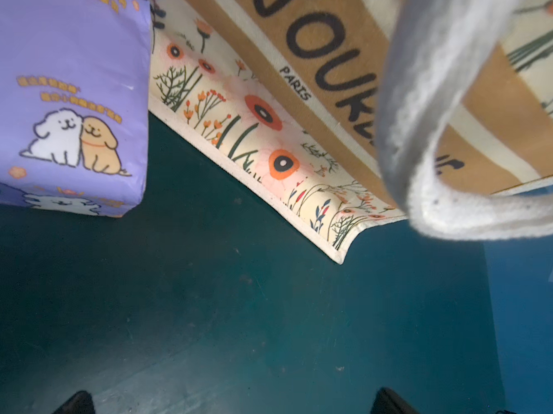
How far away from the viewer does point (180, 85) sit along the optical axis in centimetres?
18.8

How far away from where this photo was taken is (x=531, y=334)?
57.1 cm

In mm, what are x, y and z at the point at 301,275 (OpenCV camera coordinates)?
(21, 59, 261)

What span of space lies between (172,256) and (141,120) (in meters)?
0.091

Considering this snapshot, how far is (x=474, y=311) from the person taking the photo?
0.535 meters

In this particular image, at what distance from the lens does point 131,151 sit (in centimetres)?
11.5

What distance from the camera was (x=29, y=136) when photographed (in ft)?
0.299

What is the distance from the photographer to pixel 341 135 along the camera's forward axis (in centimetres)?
17.9

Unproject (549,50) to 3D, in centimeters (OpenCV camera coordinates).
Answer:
(8.1, -4.4, 10.0)

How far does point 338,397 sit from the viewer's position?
0.269 metres

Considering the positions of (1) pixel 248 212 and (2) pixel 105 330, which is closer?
(2) pixel 105 330

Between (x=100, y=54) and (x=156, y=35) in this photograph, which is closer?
(x=100, y=54)

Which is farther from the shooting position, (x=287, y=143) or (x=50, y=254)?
(x=287, y=143)

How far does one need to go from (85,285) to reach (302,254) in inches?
7.07

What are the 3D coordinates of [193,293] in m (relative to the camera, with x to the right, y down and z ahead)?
(-0.058, 0.057, 0.186)

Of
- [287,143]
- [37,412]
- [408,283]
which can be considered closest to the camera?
[37,412]

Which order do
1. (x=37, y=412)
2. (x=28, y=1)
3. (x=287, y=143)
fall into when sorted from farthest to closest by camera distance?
1. (x=287, y=143)
2. (x=37, y=412)
3. (x=28, y=1)

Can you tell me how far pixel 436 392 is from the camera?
1.319 ft

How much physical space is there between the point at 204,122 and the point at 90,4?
98mm

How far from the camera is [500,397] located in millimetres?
560

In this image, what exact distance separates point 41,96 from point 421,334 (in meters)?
0.457

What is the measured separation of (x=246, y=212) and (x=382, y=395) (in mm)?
159

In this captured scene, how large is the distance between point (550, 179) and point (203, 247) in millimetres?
190
